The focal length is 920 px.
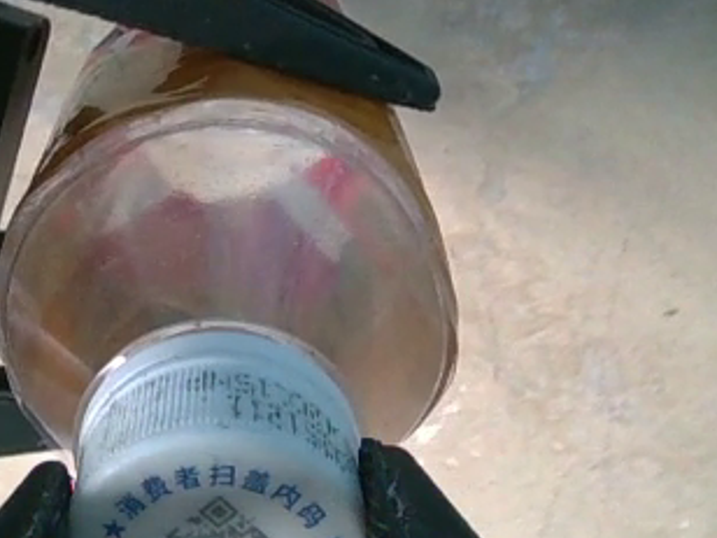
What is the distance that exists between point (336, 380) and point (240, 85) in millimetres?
52

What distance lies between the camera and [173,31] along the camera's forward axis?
5.01 inches

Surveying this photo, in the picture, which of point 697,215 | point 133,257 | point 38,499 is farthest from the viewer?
point 697,215

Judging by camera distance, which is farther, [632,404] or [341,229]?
[632,404]

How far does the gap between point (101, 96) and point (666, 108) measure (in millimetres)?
230

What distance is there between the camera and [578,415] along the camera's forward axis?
31.7cm

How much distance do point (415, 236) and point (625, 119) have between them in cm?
21.2

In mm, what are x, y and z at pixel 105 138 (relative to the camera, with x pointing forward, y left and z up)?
(121, 35, 18)

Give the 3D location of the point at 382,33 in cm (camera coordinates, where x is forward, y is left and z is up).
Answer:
(33.8, -0.9, 8.7)

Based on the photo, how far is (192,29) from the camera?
0.128 m

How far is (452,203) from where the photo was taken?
32.9cm

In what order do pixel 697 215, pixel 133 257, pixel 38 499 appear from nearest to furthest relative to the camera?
1. pixel 38 499
2. pixel 133 257
3. pixel 697 215

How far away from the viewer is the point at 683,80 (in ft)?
1.036

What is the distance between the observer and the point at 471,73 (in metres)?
0.330

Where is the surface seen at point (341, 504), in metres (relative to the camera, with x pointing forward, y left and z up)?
(0.089, 0.002, -0.022)

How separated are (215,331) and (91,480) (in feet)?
0.067

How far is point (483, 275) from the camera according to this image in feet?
1.070

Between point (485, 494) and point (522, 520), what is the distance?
0.014 meters

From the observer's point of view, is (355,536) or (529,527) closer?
(355,536)

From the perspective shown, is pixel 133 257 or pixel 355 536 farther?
pixel 133 257

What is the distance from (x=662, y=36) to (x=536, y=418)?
13.4cm

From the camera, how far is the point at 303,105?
12.7 centimetres

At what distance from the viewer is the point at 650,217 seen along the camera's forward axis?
1.037ft
